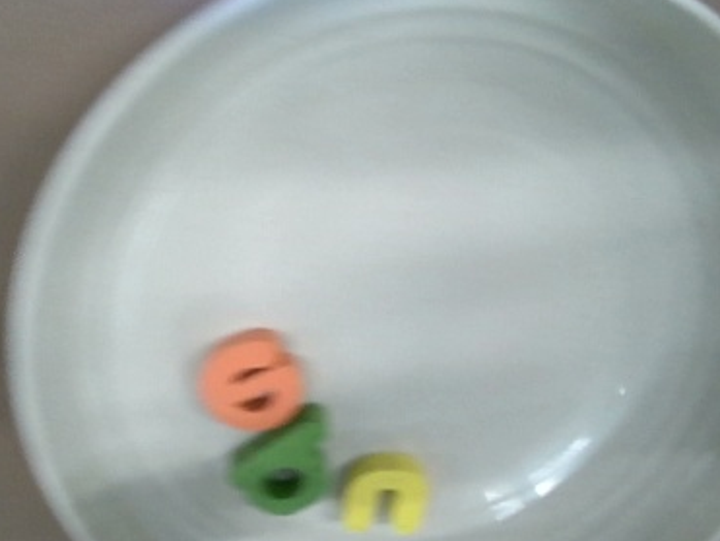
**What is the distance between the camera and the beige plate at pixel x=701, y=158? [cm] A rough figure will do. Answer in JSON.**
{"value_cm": 18}

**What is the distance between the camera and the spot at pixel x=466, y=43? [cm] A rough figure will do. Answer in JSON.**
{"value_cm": 17}

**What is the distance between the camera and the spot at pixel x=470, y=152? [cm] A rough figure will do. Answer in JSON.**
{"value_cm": 18}

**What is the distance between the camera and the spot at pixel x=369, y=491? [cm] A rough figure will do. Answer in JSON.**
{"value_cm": 21}

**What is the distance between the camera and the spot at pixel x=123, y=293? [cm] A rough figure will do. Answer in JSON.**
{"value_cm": 18}

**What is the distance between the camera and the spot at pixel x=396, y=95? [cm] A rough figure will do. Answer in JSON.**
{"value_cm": 18}

